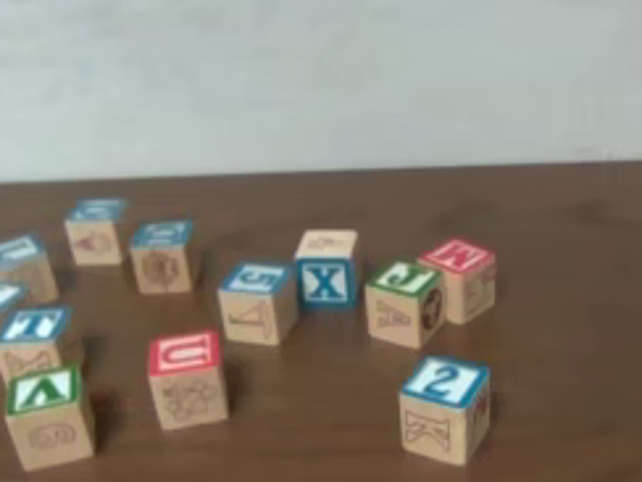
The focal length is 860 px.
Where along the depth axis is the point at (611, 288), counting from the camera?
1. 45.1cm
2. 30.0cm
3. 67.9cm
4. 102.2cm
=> 1.
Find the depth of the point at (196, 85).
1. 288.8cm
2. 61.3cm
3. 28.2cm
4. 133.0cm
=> 2.
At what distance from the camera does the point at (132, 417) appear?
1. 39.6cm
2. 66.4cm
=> 1.
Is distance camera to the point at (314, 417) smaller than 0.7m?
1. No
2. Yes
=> 2.
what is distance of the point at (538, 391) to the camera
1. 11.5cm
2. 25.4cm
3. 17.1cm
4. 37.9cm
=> 4.
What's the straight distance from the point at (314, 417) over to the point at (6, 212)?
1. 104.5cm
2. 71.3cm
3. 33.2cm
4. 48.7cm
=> 3.
